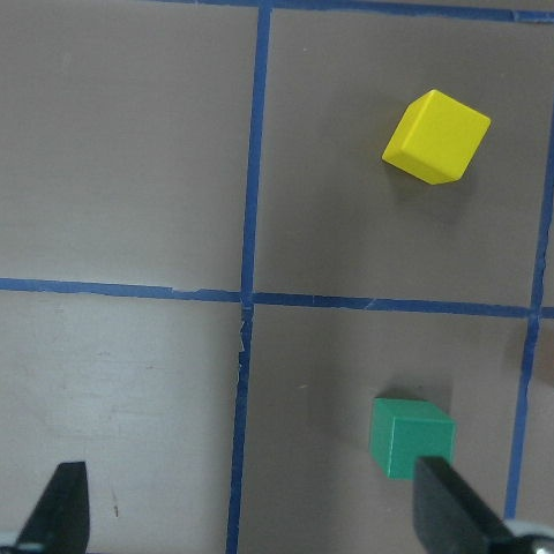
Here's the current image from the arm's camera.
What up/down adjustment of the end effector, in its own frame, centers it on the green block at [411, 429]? Down by 85 mm.
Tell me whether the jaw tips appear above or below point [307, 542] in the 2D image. Above.
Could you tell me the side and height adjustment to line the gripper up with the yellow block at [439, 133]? Right by 155 mm, up by 136 mm.
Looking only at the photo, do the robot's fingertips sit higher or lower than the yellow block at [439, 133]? Lower.
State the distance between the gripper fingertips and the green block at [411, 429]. 292 mm.
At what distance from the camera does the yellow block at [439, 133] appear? 387 mm.
